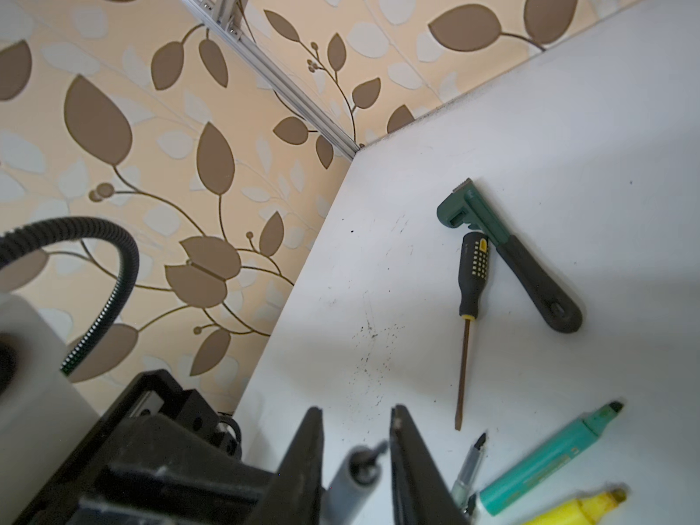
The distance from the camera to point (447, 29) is 48 cm.
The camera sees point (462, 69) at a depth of 52 cm.
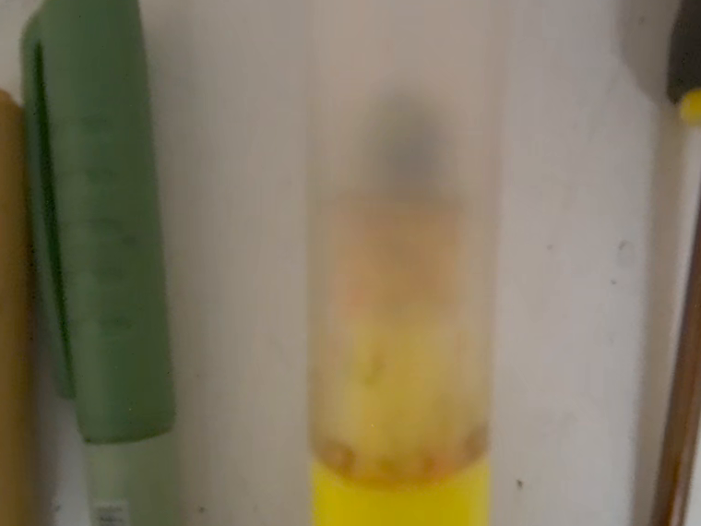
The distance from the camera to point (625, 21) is 9 cm.
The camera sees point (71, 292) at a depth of 8 cm.
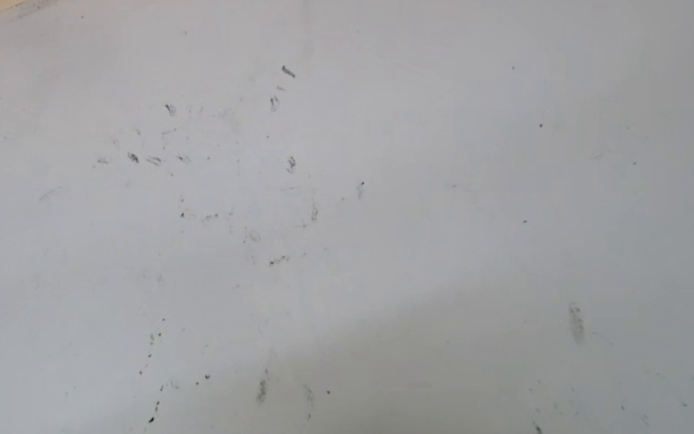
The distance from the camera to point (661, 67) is 30 cm.
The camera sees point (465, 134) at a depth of 29 cm.
